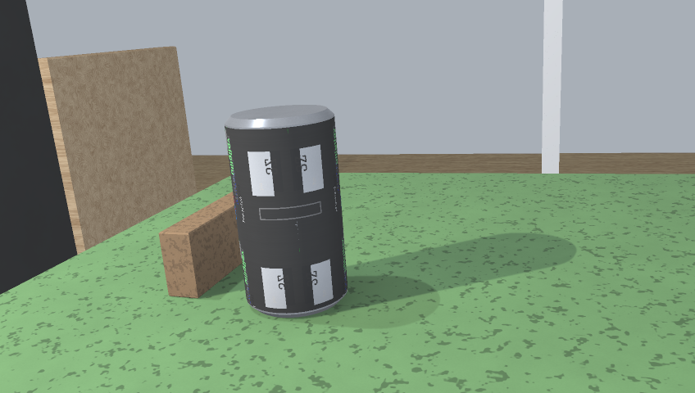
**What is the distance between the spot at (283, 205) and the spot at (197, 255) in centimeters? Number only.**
9.2

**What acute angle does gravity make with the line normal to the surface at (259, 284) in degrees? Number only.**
90

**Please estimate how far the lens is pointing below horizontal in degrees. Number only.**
16

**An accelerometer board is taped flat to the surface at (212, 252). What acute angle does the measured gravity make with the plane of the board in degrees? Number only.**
0

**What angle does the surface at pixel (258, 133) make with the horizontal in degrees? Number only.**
90

